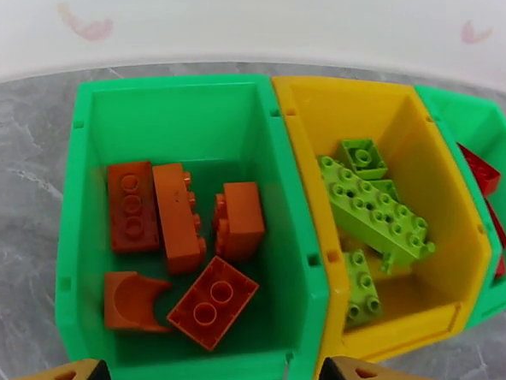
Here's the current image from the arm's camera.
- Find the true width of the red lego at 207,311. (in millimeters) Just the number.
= 31
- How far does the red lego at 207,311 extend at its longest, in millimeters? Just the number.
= 48
